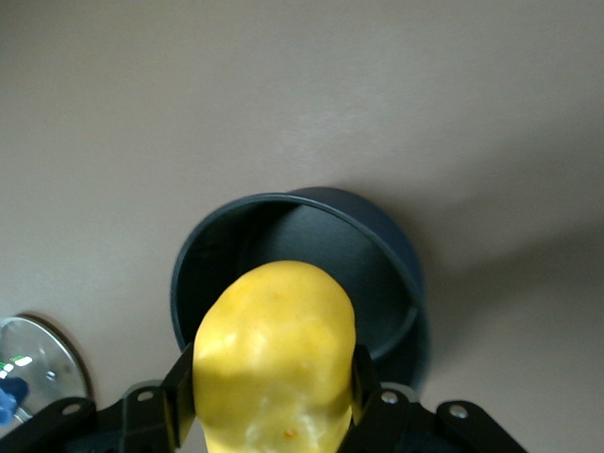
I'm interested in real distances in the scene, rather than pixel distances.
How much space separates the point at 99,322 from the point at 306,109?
1.130 feet

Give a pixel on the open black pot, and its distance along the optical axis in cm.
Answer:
(284, 249), 30.5 cm

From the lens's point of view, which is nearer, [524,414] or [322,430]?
[322,430]

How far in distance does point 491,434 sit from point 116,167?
0.383 meters

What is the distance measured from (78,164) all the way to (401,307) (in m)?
0.357

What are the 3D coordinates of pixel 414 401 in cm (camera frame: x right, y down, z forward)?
(3.5, 5.6, 11.6)

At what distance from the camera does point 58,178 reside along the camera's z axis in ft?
1.320

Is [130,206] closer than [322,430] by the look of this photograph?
No

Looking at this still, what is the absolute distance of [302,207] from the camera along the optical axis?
29.3 centimetres

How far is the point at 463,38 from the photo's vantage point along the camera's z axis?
9.36 inches

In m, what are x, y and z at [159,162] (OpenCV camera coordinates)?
(-0.139, -0.063, 0.349)

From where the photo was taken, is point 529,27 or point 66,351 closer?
point 529,27

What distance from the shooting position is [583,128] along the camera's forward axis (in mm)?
224

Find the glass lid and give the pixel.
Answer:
(38, 362)

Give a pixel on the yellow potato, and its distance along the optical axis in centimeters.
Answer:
(276, 362), 12.4 centimeters

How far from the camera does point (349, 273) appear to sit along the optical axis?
0.289m

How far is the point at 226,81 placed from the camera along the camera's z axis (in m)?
0.307

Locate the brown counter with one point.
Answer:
(302, 85)

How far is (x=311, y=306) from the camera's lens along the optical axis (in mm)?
135

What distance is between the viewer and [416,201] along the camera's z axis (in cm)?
26.9

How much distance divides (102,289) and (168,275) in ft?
0.330
